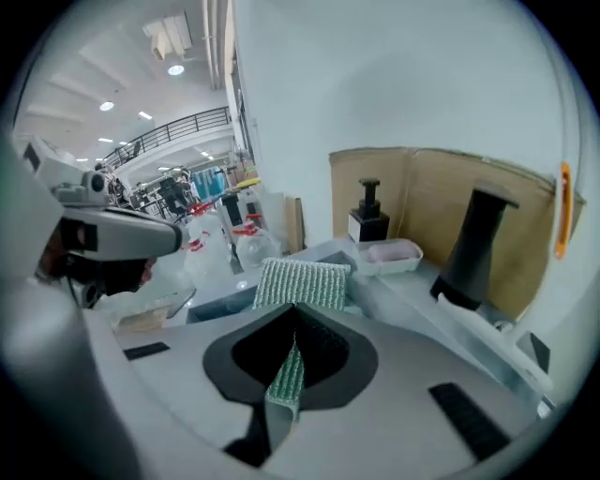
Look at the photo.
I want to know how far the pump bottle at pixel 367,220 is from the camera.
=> approximately 262 millimetres
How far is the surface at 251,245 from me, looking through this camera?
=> approximately 739 millimetres
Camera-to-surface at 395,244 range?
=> approximately 241 millimetres
